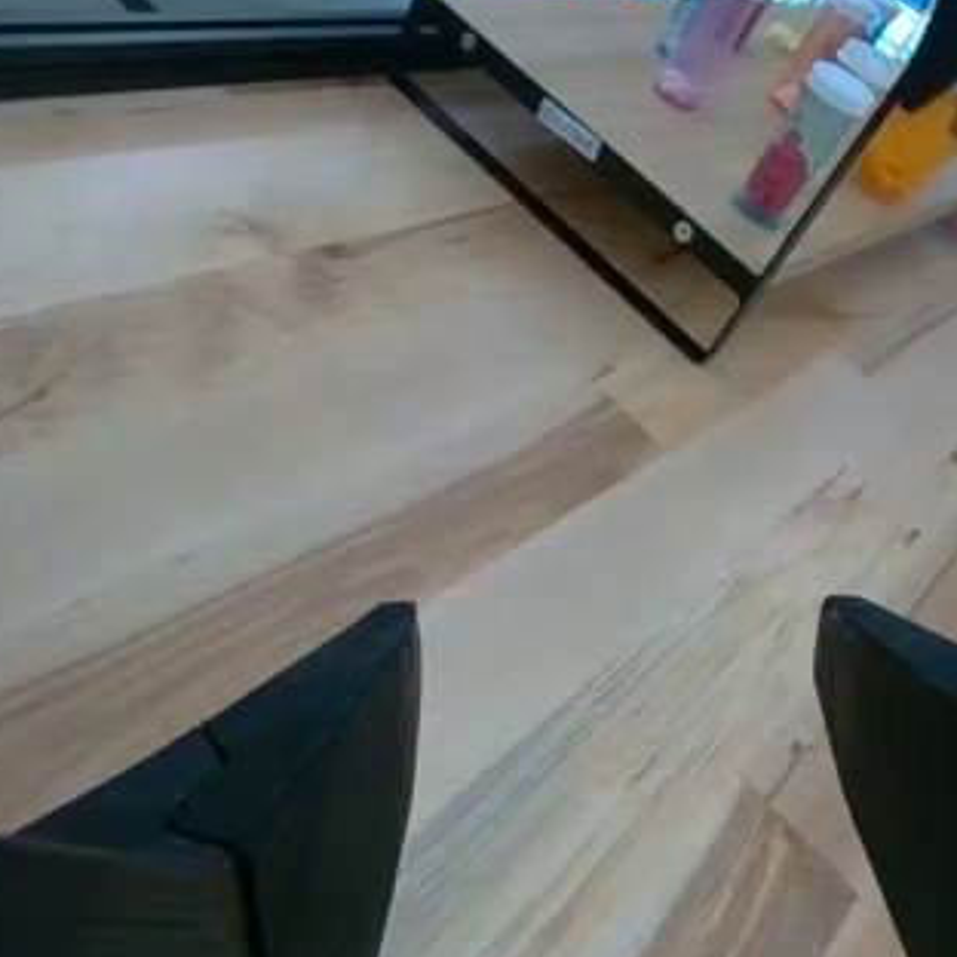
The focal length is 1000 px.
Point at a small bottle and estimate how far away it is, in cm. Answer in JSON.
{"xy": [835, 105], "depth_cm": 37.0}
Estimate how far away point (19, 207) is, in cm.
29.9
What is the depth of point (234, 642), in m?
0.234
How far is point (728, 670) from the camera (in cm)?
29.6
